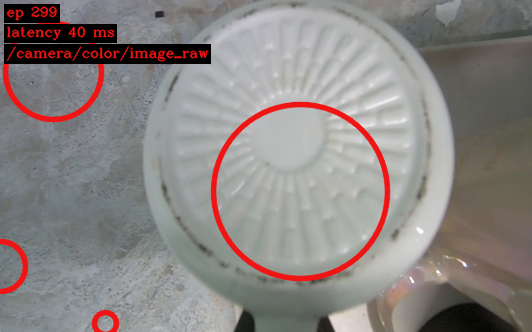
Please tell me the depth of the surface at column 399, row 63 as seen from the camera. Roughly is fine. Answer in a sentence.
The depth at the surface at column 399, row 63 is 0.06 meters.
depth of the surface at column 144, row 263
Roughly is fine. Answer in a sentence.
The distance from the camera to the surface at column 144, row 263 is 0.17 meters.
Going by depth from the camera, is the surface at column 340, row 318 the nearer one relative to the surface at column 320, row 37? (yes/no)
No.
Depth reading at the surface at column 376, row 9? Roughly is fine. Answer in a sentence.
The camera's distance to the surface at column 376, row 9 comes out to 0.16 meters.
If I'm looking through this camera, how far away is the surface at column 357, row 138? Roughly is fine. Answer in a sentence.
Relative to the camera, the surface at column 357, row 138 sits at a depth of 0.06 meters.
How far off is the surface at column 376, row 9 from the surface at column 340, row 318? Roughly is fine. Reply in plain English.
Straight-line distance, the surface at column 340, row 318 to the surface at column 376, row 9: 0.20 meters.
